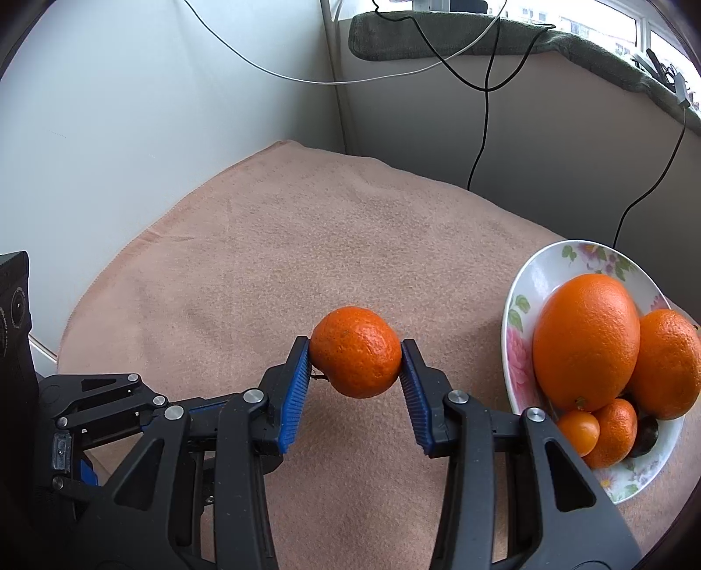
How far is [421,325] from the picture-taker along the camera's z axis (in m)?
0.16

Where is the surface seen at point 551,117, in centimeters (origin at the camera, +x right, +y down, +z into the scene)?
(23.7, -19.0, 21.2)

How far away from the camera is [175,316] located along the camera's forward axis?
7.27 inches

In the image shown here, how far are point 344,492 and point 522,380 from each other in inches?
4.10

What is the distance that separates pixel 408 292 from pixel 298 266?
0.280ft

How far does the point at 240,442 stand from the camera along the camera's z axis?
5.6 cm

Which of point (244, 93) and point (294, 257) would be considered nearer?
point (294, 257)

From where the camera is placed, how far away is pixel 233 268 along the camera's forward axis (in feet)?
0.69

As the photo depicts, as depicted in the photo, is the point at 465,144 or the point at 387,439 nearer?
the point at 387,439

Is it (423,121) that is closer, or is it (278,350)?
(278,350)

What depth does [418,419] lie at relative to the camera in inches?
3.03

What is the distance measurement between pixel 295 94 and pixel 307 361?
0.41 meters

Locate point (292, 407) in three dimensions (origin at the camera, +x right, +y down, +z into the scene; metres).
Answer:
(-0.019, 0.042, 0.077)

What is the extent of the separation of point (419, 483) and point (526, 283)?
0.411ft

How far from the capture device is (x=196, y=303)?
7.52 inches

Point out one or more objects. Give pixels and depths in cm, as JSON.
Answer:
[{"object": "small tangerine", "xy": [355, 358], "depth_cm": 9.6}, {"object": "counter", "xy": [351, 245], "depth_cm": 21.0}, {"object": "white flowered bowl", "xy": [526, 280], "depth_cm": 13.6}]

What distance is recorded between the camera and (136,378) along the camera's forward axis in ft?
0.35

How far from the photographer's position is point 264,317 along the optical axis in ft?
0.59
